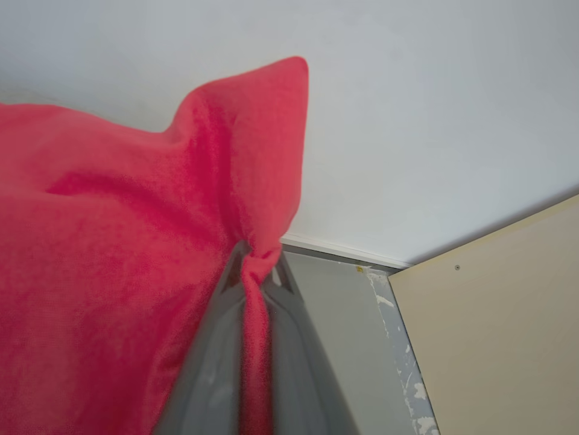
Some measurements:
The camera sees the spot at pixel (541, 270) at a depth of 0.522 m.
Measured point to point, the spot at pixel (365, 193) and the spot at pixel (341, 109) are 0.185 m apart.
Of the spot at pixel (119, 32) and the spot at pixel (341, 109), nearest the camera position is the spot at pixel (119, 32).
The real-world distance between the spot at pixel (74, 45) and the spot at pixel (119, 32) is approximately 0.047 m.
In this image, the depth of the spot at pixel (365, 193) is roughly 0.535 m.
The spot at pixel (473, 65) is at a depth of 0.375 m.
